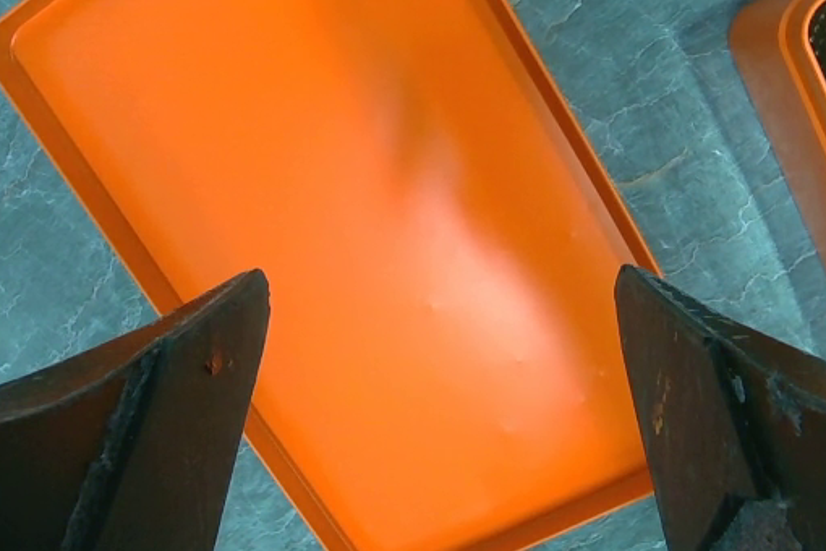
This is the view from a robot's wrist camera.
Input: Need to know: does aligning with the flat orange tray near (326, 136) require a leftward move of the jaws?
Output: Yes
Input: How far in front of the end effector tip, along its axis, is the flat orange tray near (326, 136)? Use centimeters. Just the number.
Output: 11.6
